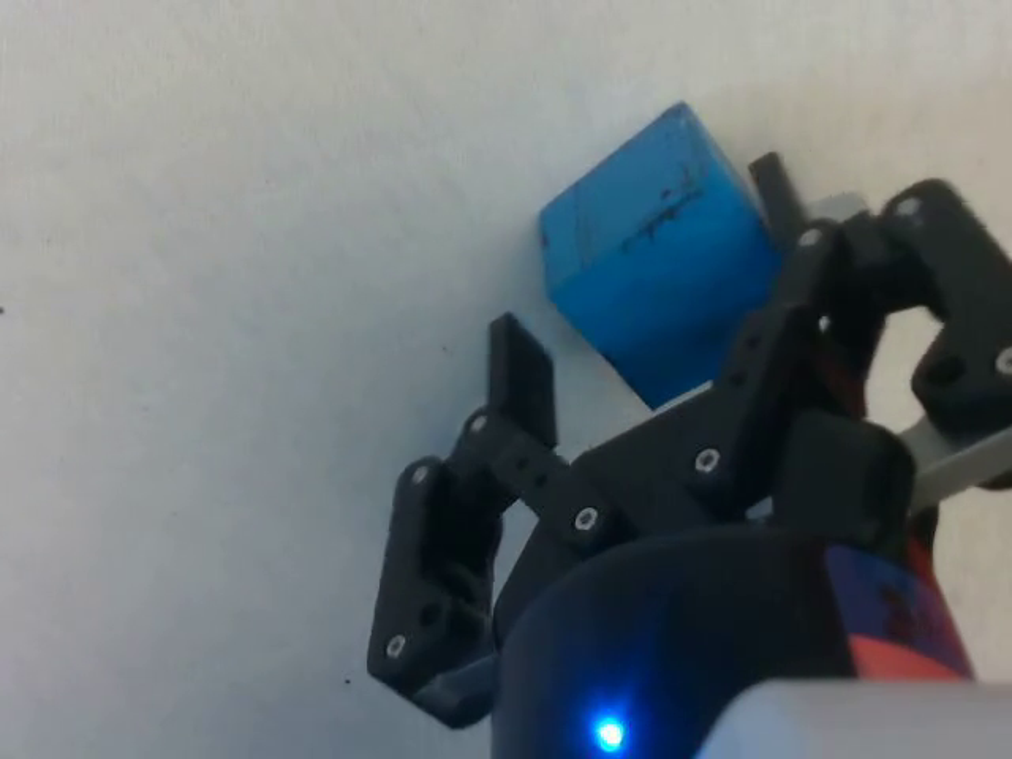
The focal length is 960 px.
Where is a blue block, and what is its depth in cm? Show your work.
Location: (658, 245)
Endpoints: (579, 332), (749, 197)
Size in the image = √((749 − 579)² + (332 − 197)²) = 217 px
Real size ≈ 5.0 cm
Distance from the camera = focal length × real size ÷ size in the image = 960 × 5.0 ÷ 217 = 22.1 cm
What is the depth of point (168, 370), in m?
0.298
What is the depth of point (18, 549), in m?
0.340
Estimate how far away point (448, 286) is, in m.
0.281
